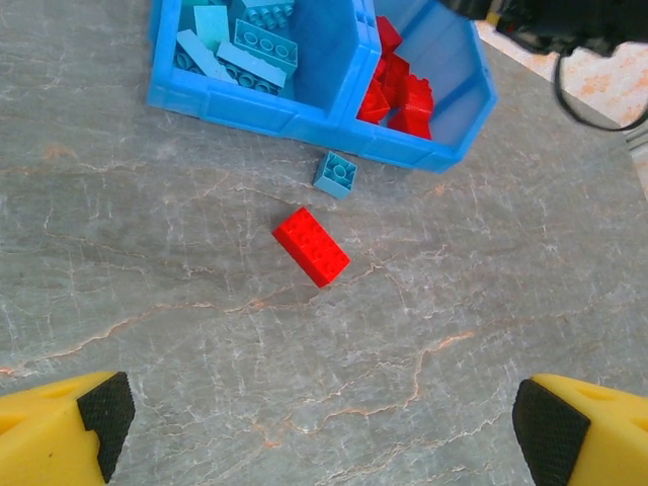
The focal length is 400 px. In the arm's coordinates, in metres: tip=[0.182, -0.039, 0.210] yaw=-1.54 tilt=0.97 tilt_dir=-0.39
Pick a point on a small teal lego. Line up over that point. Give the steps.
Small teal lego: at (334, 173)
Spot straight below the gripper: (166, 404)
Gap right in the image: about 0.117 m
Gap up in the image: about 0.200 m
Image right, in the arm's axes = (cos(yaw), sin(yaw)) = (cos(-1.54), sin(-1.54)) = (0.031, -1.000)
Image up, in the arm's axes = (-sin(yaw), cos(yaw)) = (1.000, 0.031)
Move = gap right * image right + gap up * image up = 0.117 * (0.031, -1.000) + 0.200 * (1.000, 0.031) = (0.204, -0.111) m
New position = tip + move = (0.182, -0.039) + (0.204, -0.111) = (0.386, -0.150) m
Distance to move = sqrt(0.204^2 + (-0.111)^2) = 0.232 m
Already lined up (within 0.02 m)? 0.232 >= 0.02, so no
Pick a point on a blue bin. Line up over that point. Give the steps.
Blue bin: at (265, 103)
Spot straight below the gripper: (166, 404)
Gap right in the image: about 0.034 m
Gap up in the image: about 0.221 m
Image right, in the arm's axes = (cos(yaw), sin(yaw)) = (cos(-1.54), sin(-1.54)) = (0.031, -1.000)
Image up, in the arm's axes = (-sin(yaw), cos(yaw)) = (1.000, 0.031)
Move = gap right * image right + gap up * image up = 0.034 * (0.031, -1.000) + 0.221 * (1.000, 0.031) = (0.222, -0.027) m
New position = tip + move = (0.182, -0.039) + (0.222, -0.027) = (0.404, -0.066) m
Distance to move = sqrt(0.222^2 + (-0.027)^2) = 0.224 m
Already lined up (within 0.02 m)? 0.224 >= 0.02, so no
